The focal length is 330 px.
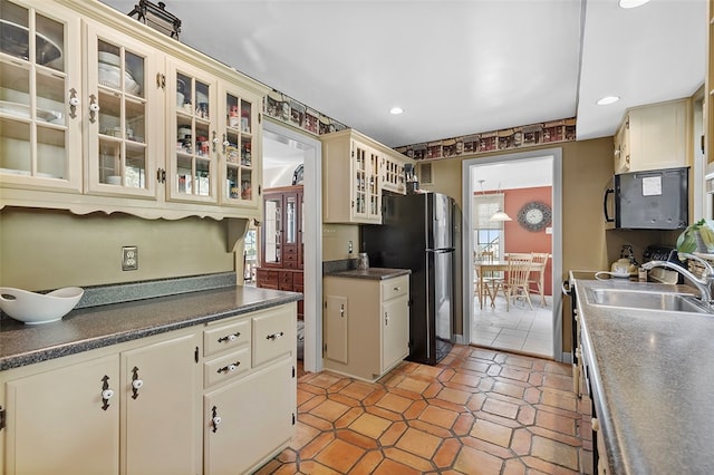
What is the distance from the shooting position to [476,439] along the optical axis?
6.68ft

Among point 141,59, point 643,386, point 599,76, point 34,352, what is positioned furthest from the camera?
point 599,76

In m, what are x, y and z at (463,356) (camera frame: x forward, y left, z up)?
(3.48, -1.12, -1.25)

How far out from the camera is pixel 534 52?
80.9 inches

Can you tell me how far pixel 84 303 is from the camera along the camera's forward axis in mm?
1540

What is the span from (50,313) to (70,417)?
43 cm

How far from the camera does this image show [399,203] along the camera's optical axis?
336 cm

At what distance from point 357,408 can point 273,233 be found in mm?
3364

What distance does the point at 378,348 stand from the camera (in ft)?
9.29

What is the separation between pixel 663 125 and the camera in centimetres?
228

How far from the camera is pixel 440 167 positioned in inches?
158

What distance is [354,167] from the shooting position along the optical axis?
3031 mm

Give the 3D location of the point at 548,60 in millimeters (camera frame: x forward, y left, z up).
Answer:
(2146, -1243, 1149)

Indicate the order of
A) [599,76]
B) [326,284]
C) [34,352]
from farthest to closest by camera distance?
[326,284]
[599,76]
[34,352]

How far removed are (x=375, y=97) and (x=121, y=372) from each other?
8.12ft

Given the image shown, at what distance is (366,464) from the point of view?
182cm

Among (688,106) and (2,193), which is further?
(688,106)

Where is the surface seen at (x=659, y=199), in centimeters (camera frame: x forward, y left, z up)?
(226, -207, 26)

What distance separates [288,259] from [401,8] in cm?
391

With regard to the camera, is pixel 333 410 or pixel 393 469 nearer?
pixel 393 469

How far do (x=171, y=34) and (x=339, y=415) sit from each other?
2512 millimetres

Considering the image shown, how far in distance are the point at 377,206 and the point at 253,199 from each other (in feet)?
5.31
